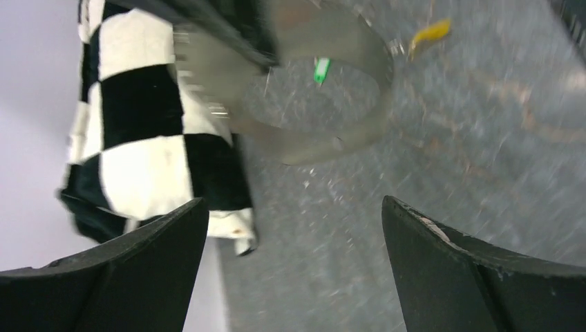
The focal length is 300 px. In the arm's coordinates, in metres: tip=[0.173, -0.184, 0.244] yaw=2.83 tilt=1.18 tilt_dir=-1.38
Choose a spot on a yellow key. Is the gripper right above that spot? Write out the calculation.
Yellow key: at (434, 32)
Going straight down, the gripper lands at: (472, 193)
Gap right in the picture: about -0.032 m
Gap up in the picture: about 0.181 m
Picture right, in the arm's axes = (cos(yaw), sin(yaw)) = (cos(2.83), sin(2.83)) = (-0.952, 0.307)
Picture up, in the arm's axes = (-sin(yaw), cos(yaw)) = (-0.307, -0.952)
Move = gap right * picture right + gap up * picture up = -0.032 * (-0.952, 0.307) + 0.181 * (-0.307, -0.952) = (-0.025, -0.182) m
Goal = tip + move = (0.173, -0.184) + (-0.025, -0.182) = (0.148, -0.366) m
Length of the move = sqrt((-0.025)^2 + (-0.182)^2) = 0.184 m
Lined up (within 0.02 m)? 0.184 >= 0.02, so no
